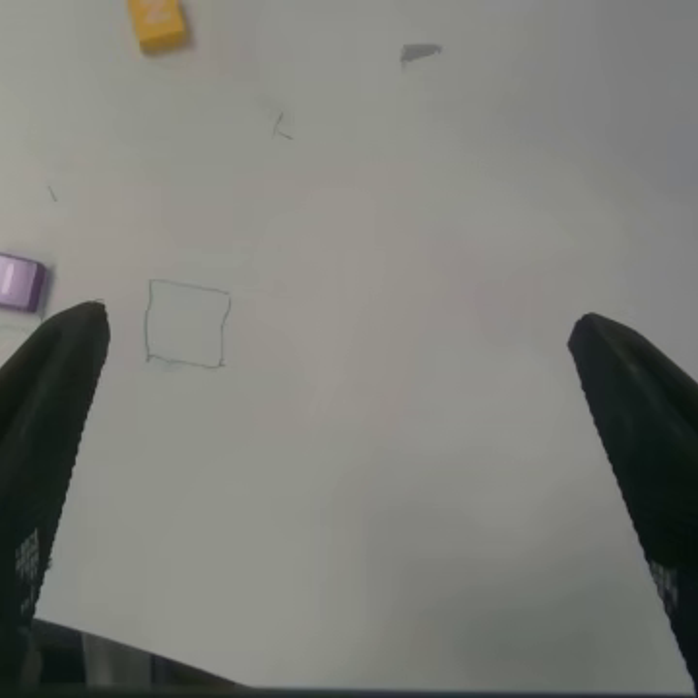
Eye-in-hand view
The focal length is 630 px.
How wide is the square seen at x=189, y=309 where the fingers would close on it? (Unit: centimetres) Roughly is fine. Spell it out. Five centimetres.
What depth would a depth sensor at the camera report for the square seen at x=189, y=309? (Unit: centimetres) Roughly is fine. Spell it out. Thirty-nine centimetres.
